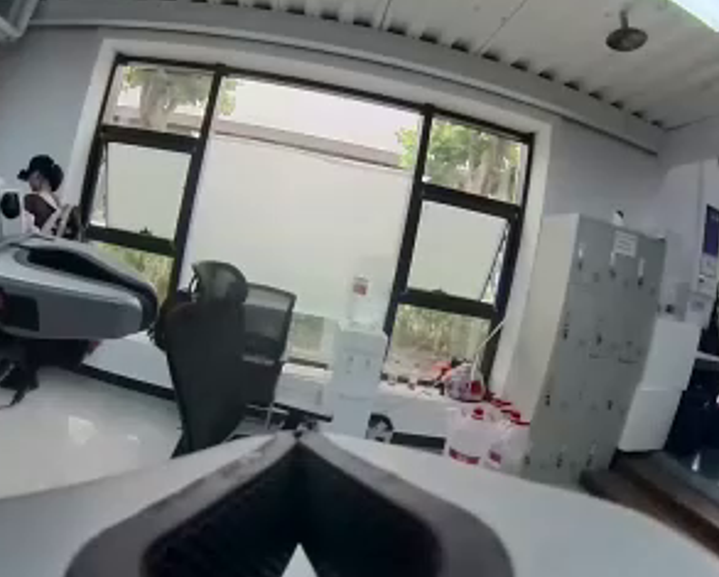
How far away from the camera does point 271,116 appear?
2741mm

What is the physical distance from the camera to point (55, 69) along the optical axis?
6.868 ft

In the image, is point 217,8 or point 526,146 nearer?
point 217,8

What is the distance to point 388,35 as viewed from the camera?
7.788 feet

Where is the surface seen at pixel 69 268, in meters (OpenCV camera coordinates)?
(-0.185, -0.009, 0.195)

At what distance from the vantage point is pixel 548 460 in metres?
2.531

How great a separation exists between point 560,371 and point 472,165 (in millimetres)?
1763

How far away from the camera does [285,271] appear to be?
9.472 feet

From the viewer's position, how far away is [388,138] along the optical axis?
9.530ft

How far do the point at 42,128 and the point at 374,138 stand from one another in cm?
275.3

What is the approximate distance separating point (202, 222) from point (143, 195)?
23.33 inches

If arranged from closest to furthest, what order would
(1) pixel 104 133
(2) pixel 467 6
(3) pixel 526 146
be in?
(2) pixel 467 6 < (1) pixel 104 133 < (3) pixel 526 146

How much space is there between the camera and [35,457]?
1409 millimetres

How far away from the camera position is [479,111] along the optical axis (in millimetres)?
2819

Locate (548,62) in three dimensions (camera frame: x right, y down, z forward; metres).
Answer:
(1.463, -1.628, 2.382)

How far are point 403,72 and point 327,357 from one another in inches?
91.94

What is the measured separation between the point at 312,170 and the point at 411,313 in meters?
1.408

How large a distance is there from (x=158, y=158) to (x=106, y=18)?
48.67 inches

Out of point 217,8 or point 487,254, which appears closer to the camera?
point 217,8

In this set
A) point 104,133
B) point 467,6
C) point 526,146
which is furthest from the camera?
point 526,146

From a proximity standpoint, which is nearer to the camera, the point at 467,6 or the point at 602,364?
the point at 467,6

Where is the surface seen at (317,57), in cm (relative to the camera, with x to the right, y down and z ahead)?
(-26.8, -170.2, 242.1)

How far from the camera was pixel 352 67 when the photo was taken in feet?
8.093
